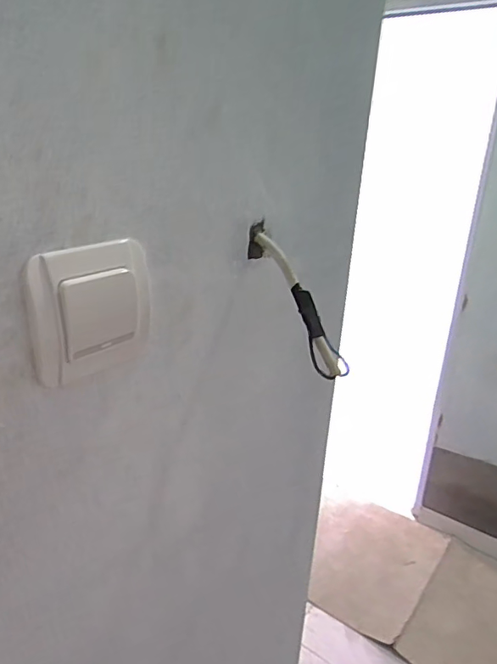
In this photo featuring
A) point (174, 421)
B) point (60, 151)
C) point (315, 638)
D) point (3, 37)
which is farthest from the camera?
point (315, 638)

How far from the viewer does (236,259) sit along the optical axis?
1.312 feet

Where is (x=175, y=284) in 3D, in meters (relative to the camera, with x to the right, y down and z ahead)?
(-0.051, -0.033, 0.351)

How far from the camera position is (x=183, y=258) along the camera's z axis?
1.155ft

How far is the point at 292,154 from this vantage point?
0.419 metres

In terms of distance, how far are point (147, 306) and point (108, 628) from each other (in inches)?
10.24

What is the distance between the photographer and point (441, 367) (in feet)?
7.018

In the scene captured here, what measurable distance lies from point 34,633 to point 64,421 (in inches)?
6.06

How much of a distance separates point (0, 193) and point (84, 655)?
13.46 inches

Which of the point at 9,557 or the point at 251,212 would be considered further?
the point at 251,212

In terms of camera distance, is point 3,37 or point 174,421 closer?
point 3,37

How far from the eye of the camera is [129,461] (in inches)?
14.27

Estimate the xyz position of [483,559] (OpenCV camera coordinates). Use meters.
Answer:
(1.089, 1.057, 2.316)

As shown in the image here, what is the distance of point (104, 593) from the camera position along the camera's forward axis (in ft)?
1.240

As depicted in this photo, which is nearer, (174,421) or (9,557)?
(9,557)

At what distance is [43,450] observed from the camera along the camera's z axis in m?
0.300

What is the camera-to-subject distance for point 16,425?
0.926 ft

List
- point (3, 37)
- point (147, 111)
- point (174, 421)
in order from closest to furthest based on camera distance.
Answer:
point (3, 37)
point (147, 111)
point (174, 421)

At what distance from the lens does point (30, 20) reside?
0.765ft

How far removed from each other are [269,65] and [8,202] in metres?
0.230

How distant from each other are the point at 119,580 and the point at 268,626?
1.180 feet

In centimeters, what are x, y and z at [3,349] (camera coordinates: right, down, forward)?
(-13.0, 0.9, 26.5)

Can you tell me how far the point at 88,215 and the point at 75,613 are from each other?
11.07 inches
